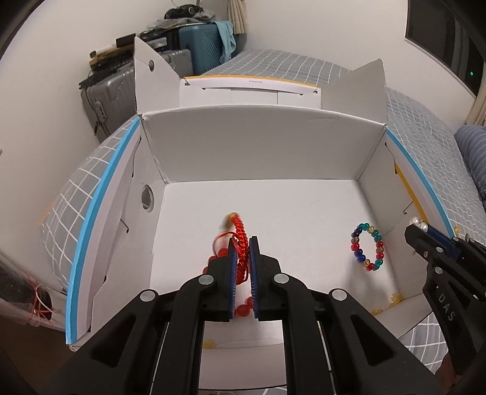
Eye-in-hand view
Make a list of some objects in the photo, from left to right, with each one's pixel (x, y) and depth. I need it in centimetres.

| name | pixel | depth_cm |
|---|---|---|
| gray suitcase | [108, 103] | 41.2 |
| white cardboard box | [301, 166] | 25.7 |
| colorful bead bracelet | [361, 258] | 19.7 |

